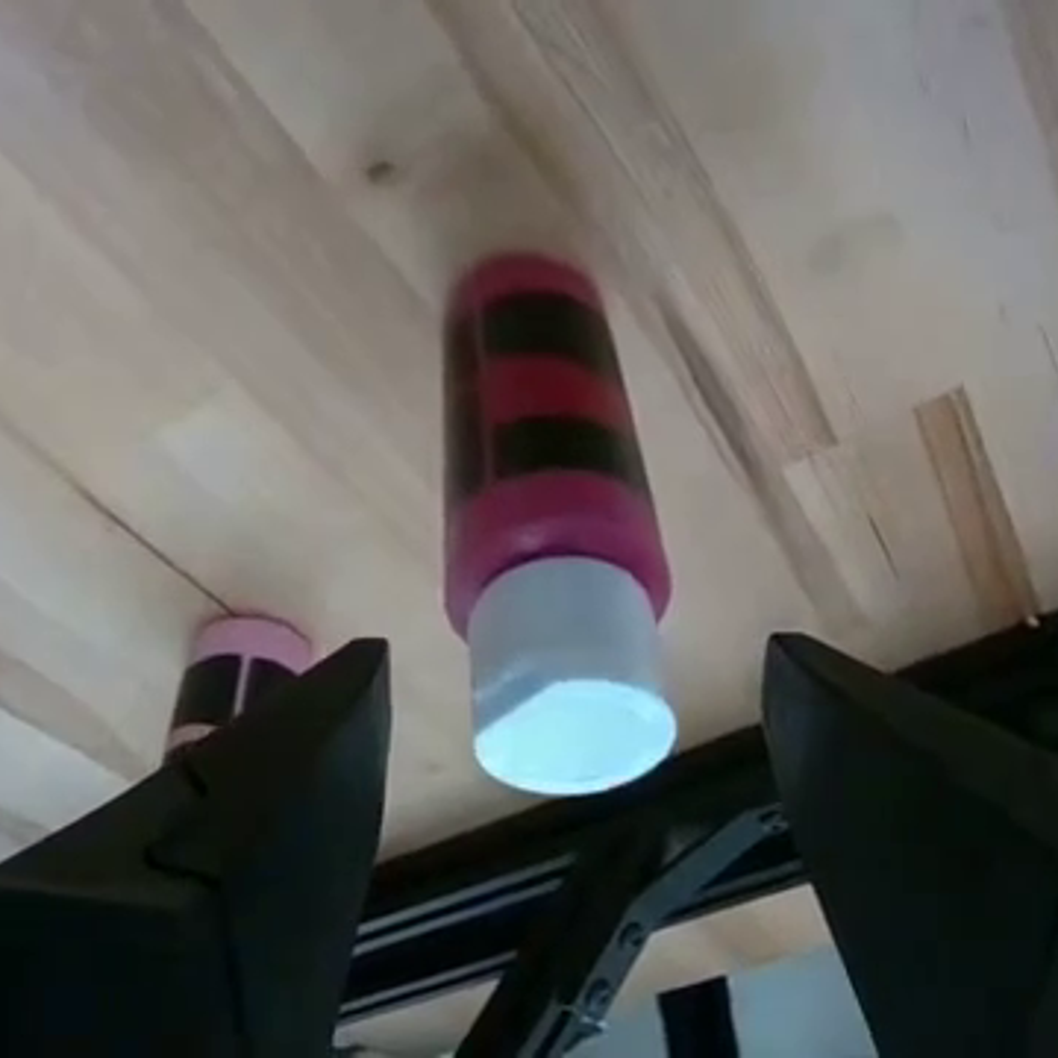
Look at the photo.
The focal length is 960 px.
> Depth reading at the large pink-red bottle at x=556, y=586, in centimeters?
approximately 12.7 cm
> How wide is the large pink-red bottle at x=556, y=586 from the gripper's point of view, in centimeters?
approximately 3.0 cm
